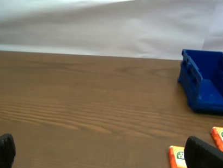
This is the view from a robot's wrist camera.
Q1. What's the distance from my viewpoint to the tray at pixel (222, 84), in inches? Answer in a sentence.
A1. The tray at pixel (222, 84) is at a depth of 16.2 inches.

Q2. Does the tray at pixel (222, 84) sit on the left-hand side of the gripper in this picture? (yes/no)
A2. No.

